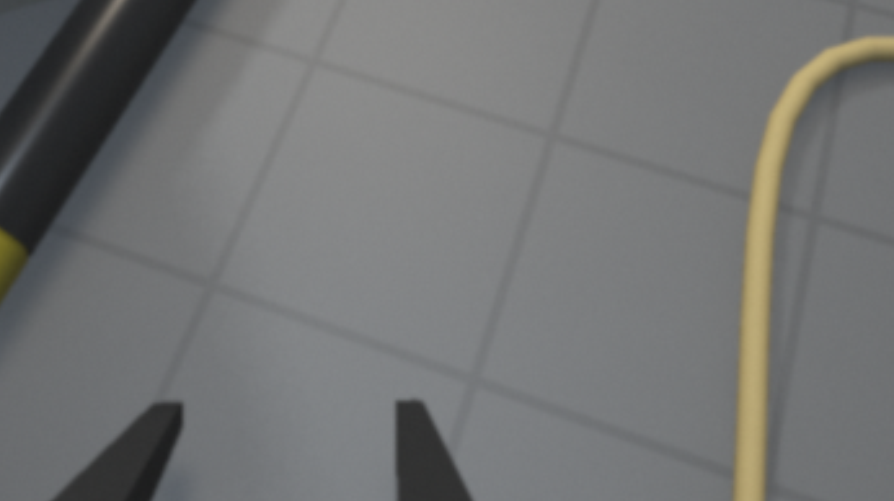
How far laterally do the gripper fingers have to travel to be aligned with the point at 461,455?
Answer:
Right 1 in.
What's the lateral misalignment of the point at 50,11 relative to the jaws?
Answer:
Left 2 in.
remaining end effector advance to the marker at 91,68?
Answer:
~1 in.
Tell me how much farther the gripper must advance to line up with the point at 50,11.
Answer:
~2 in.
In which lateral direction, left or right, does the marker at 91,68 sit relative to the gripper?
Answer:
Left.
